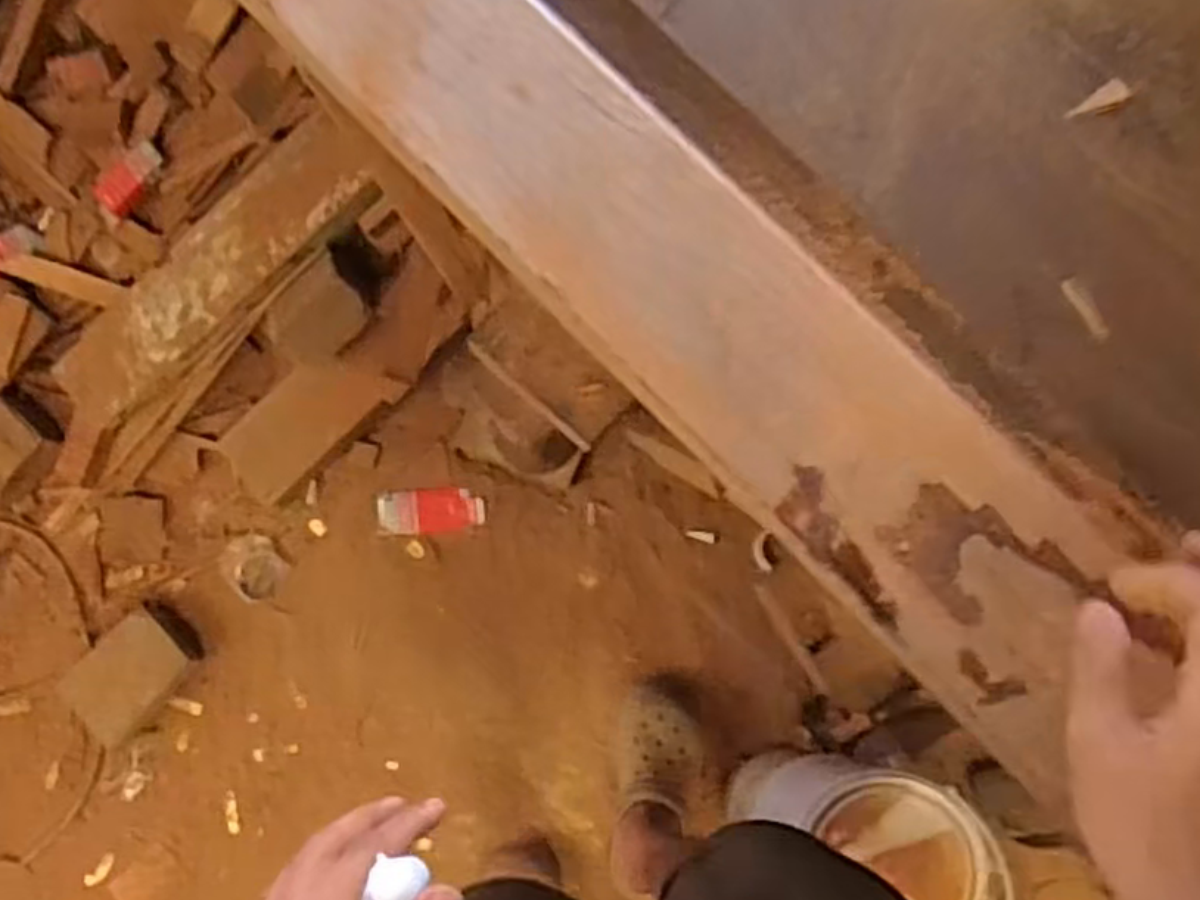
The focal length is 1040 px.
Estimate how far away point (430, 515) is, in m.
1.419
